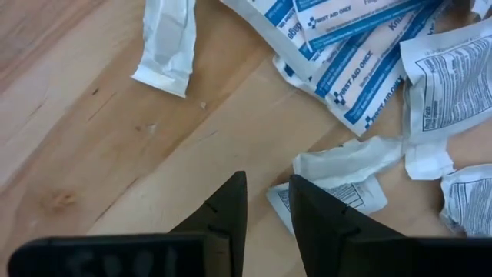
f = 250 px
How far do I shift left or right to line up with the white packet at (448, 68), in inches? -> 3.0in to the right
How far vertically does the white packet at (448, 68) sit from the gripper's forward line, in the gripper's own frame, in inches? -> 1.9in up
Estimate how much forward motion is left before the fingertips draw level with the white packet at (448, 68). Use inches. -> 0.5in
